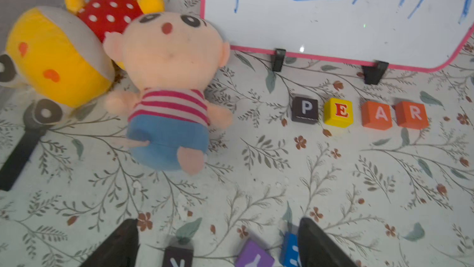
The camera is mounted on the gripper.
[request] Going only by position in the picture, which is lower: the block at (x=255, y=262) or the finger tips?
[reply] The block at (x=255, y=262) is lower in the picture.
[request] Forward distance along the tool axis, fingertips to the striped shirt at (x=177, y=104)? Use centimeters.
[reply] 12.7 cm or so.
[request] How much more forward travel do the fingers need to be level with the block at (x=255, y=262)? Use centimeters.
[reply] 6.1 cm ahead.
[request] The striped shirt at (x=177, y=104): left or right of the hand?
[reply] left
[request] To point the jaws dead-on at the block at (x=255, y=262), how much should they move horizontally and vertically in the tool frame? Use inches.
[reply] It's 1.3 in right and 5.2 in down.
